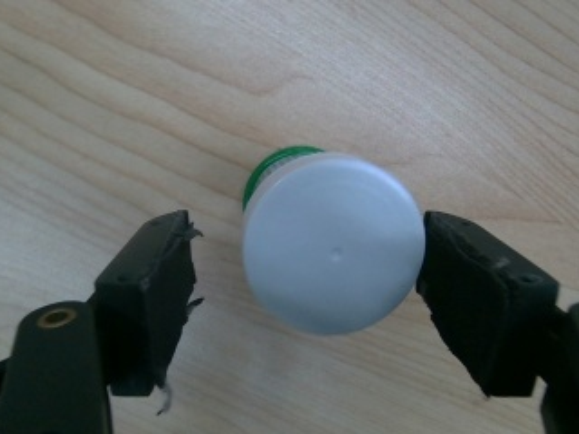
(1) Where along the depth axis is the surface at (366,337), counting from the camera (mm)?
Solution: Looks like 151 millimeters.
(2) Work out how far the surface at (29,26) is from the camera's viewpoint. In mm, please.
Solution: Maybe 113 millimeters.
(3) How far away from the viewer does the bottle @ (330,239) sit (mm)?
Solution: It's roughly 85 millimeters from the lens.
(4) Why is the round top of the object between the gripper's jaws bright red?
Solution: It isn't red; it's whitish.
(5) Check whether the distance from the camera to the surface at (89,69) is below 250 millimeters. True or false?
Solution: True
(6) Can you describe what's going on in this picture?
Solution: A camera looks down at a gripper with two dark jaws, positioned on either side of an object with a round top. The object sits on a flat surface, and nothing else is lying around it.
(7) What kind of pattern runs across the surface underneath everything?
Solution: It has a pale wood-grain pattern of flowing, curved lines.
